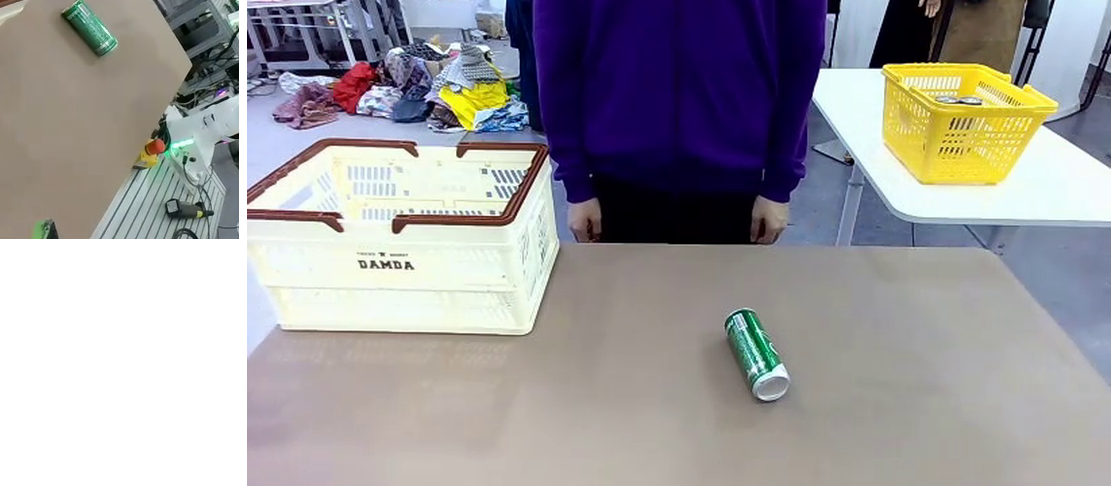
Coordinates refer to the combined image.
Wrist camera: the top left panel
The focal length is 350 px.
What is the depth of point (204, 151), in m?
1.12
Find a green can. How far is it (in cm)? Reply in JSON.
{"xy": [88, 25], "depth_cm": 71.9}
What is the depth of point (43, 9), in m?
0.67
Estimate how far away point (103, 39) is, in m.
0.74
